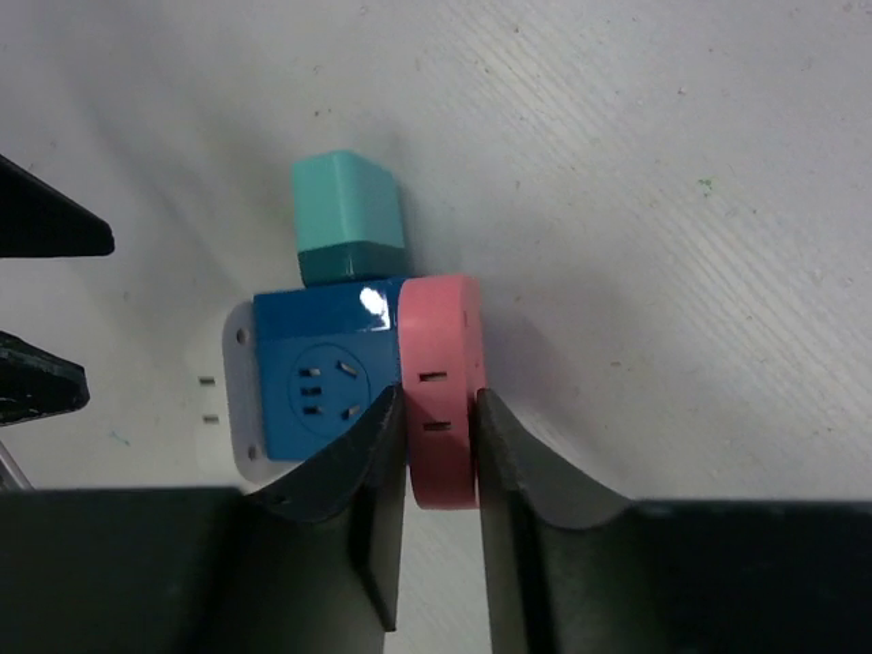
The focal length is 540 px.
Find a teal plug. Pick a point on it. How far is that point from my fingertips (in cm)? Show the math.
Where the fingertips would meet: pixel (441, 400), depth ≈ 14.9 cm
Teal plug: pixel (346, 200), depth ≈ 17.9 cm
Ahead = object depth - fingertip depth = 17.9 - 14.9 = 3.0 cm
Right of the fingertips ≈ -3.2 cm
Down from the fingertips ≈ -6.3 cm
Total distance = √(ahead² + right² + down²) = √(3.0² + (-3.2)² + (-6.3)²) = 7.7 cm
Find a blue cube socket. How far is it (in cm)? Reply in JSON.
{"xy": [329, 348], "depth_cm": 17.1}
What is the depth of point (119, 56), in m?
0.26
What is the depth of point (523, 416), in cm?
21.5
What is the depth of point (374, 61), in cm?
21.8
